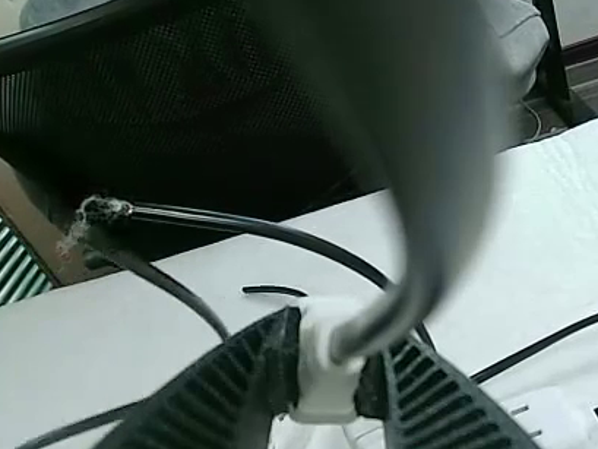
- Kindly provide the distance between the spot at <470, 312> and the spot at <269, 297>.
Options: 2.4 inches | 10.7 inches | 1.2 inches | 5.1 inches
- 5.1 inches
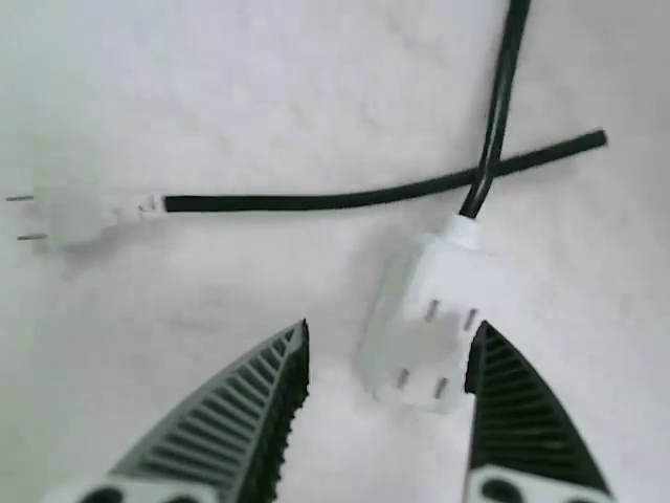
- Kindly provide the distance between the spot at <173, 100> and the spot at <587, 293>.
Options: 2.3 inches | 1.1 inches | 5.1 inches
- 5.1 inches
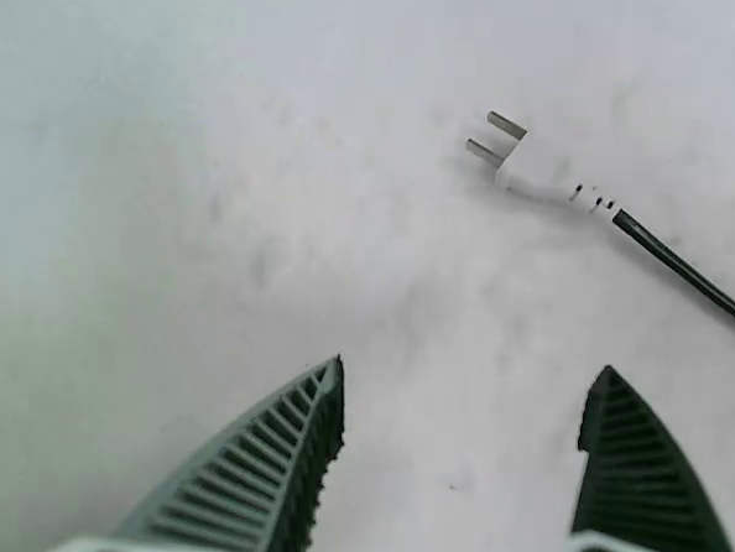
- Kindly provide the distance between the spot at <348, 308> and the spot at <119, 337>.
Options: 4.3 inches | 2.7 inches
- 2.7 inches
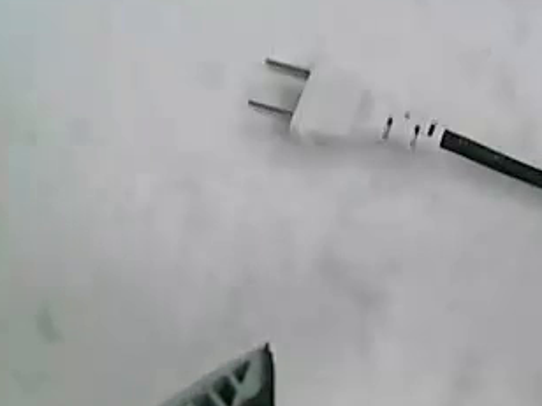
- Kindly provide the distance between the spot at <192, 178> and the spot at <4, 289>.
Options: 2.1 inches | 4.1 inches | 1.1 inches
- 2.1 inches
